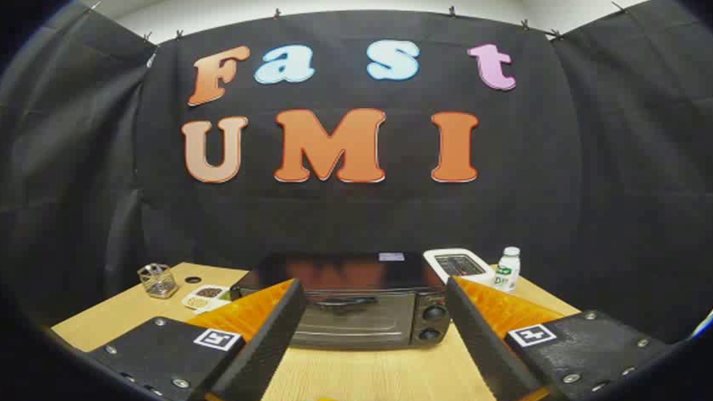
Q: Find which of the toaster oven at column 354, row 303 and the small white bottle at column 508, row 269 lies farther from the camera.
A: The small white bottle.
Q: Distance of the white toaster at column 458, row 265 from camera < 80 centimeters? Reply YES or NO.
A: YES.
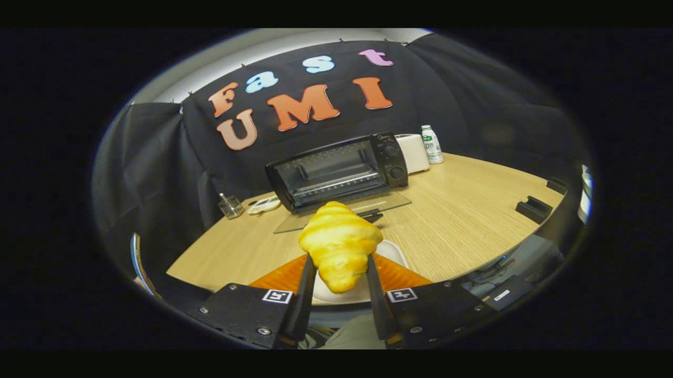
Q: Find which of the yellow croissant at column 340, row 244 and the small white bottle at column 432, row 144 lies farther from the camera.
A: The small white bottle.
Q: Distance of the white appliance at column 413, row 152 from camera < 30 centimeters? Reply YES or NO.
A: NO.
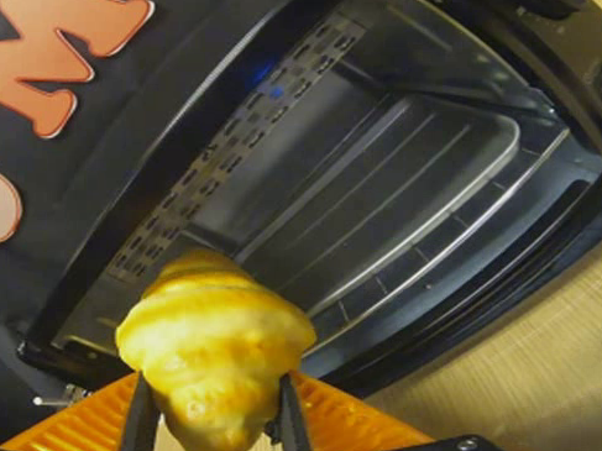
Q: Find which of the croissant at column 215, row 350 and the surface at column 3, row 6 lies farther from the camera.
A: The surface at column 3, row 6.
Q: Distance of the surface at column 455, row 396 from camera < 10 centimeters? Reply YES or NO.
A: NO.
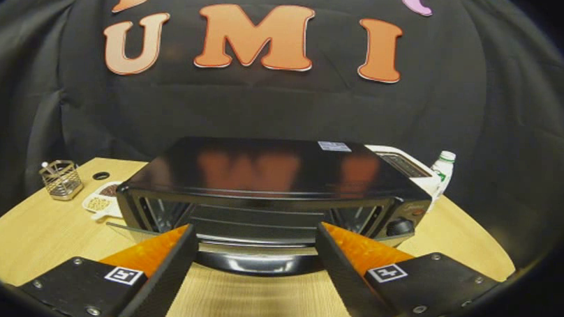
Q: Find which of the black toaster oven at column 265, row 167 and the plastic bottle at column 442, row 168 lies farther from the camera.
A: The plastic bottle.
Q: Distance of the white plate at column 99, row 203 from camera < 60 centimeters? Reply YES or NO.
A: YES.
